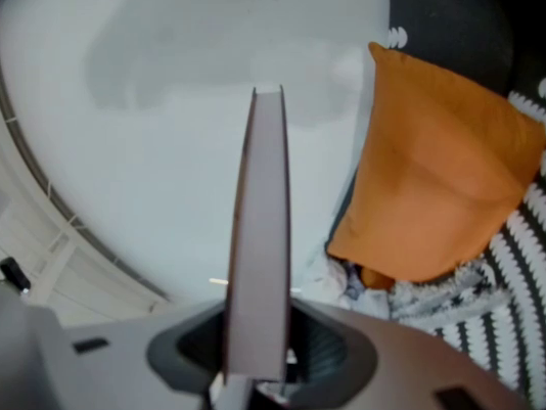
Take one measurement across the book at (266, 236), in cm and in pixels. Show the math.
Physical span: about 3.9 cm
Edges: (232, 235), (289, 237)
Span in the image = sqrt((289 - 232)^2 + (237 - 235)^2) = 57 px
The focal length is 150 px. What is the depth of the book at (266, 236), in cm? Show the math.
Depth = focal length * physical span / span in the image = 150 * 3.9 / 57 = 10.3 cm
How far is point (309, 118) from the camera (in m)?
0.319
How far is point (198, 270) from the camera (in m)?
1.165
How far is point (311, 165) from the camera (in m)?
0.413
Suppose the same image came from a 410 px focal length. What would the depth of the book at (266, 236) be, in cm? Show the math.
Depth = focal length * physical span / span in the image = 410 * 3.9 / 57 = 28.1 cm
